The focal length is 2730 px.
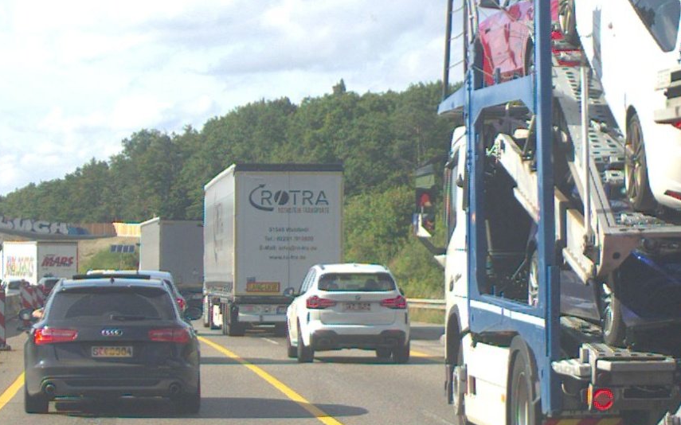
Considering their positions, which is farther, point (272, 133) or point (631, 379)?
point (272, 133)

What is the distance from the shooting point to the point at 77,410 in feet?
92.2

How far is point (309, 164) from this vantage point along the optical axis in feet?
208

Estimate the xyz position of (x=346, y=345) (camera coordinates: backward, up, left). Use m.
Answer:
(-45.71, -2.22, -0.10)

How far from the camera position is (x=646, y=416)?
1843 cm

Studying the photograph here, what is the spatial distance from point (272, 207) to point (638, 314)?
148 ft

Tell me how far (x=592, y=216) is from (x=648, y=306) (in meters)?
0.75

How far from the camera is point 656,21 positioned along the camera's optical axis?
17606mm

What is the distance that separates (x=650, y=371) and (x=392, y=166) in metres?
46.0

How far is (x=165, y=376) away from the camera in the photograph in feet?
90.3

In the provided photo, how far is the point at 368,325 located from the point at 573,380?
88.1ft

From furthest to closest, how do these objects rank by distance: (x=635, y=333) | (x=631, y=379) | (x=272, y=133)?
(x=272, y=133), (x=635, y=333), (x=631, y=379)

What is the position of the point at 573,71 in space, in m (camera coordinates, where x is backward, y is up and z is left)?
(-18.18, 0.93, -1.54)

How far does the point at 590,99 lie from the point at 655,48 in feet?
3.05

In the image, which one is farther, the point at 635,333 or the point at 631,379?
the point at 635,333

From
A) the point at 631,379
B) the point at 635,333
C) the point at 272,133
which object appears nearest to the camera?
the point at 631,379

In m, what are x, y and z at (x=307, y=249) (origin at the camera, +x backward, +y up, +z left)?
(-63.26, -0.85, 0.76)

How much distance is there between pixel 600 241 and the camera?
59.1ft

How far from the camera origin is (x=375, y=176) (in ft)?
208

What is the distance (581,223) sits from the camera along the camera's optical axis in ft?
59.3

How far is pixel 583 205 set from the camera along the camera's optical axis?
59.2 feet

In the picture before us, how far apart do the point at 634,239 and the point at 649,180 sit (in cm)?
65
